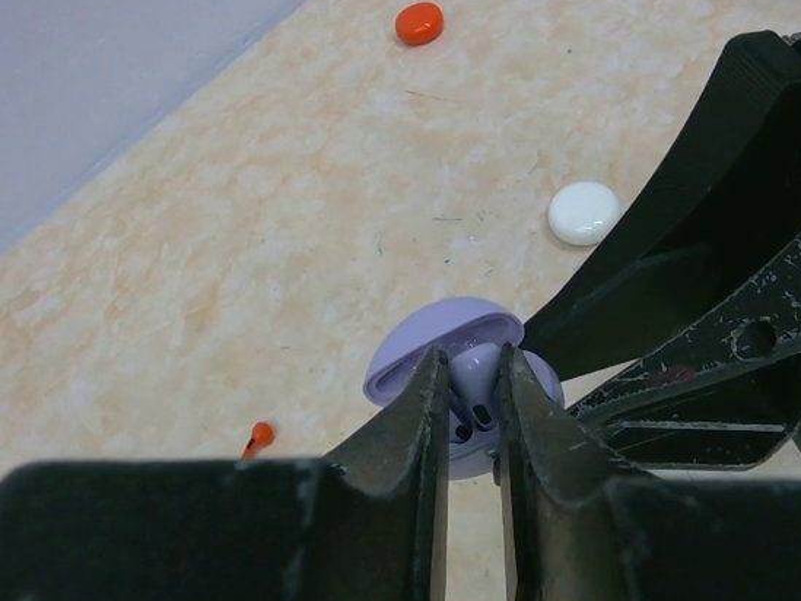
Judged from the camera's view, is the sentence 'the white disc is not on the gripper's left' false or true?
true
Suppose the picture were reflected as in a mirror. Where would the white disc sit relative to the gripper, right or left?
left
